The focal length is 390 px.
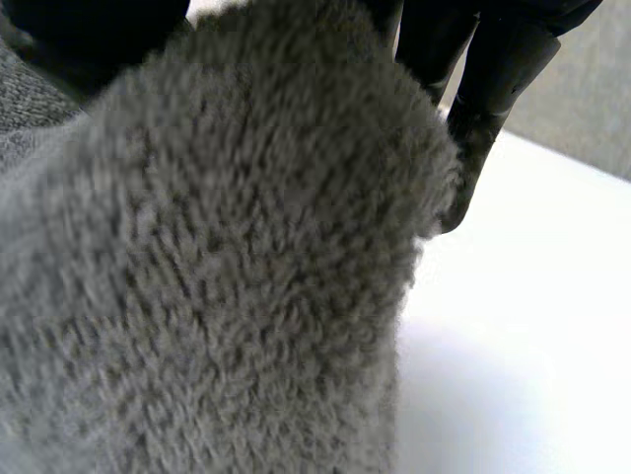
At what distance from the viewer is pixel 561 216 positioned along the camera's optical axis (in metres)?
0.49

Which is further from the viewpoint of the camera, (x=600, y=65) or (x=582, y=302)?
(x=600, y=65)

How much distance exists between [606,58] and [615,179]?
171 mm

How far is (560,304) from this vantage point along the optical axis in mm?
391

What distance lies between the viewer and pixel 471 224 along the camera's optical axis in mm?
485

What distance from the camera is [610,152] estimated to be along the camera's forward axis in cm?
57.5

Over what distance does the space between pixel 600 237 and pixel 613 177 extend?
0.547 ft

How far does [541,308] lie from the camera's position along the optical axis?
39.1 centimetres

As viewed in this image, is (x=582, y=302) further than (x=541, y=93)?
No

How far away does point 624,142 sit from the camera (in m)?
0.56

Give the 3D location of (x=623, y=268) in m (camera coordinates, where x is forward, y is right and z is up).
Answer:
(0.419, 0.340, -0.037)

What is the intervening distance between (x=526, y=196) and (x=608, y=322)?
20.8cm

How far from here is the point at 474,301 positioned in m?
0.41

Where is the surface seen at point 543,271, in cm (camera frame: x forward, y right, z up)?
(42.0, 25.2, -4.1)

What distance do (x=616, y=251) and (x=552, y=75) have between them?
32.3cm

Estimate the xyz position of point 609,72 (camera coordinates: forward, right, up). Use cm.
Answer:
(54.9, 42.4, 22.9)

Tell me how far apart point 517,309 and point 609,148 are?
361mm

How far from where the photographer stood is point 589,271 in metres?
0.42

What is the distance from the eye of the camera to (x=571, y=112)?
1.986 feet

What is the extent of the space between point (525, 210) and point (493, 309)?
7.07 inches
